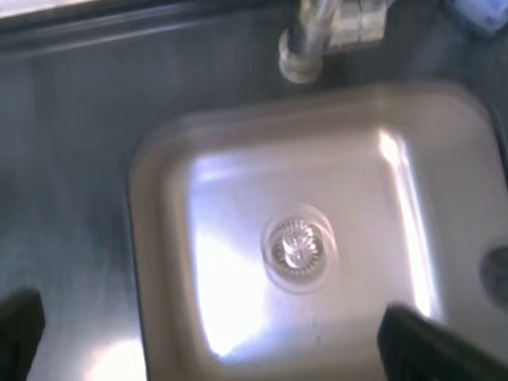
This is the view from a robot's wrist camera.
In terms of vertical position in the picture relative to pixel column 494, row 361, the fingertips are further up.
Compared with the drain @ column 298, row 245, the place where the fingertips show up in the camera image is lower.
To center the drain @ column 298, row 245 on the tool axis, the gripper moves 9.7 cm right and 16.6 cm down.
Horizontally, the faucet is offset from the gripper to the right.
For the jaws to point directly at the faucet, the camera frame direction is up.
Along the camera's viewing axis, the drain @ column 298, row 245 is 40.2 cm out.
